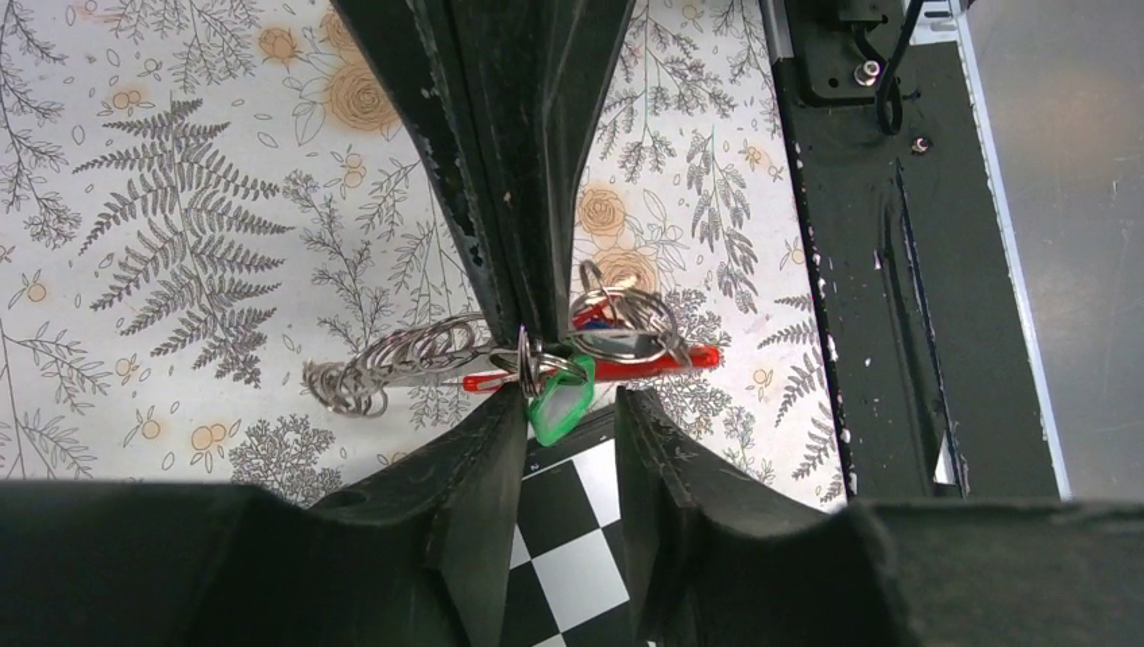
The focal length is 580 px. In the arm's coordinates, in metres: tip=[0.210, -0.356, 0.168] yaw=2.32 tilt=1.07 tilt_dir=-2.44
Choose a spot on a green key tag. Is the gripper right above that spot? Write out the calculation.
Green key tag: at (557, 410)
Spot straight below the gripper: (566, 402)
Gap right in the picture ≈ -0.003 m
Gap up in the picture ≈ -0.002 m
Picture right, in the arm's axes = (cos(yaw), sin(yaw)) = (cos(2.32), sin(2.32)) = (-0.681, 0.732)
Picture up, in the arm's axes = (-sin(yaw), cos(yaw)) = (-0.732, -0.681)
Move = gap right · picture right + gap up · picture up = -0.003 · (-0.681, 0.732) + (-0.002) · (-0.732, -0.681) = (0.004, -0.001) m
Target = tip + move = (0.210, -0.356) + (0.004, -0.001) = (0.214, -0.357) m
Distance to move = √(0.004² + (-0.001)²) = 0.004 m
Lined up (within 0.02 m)? 0.004 < 0.02, so yes
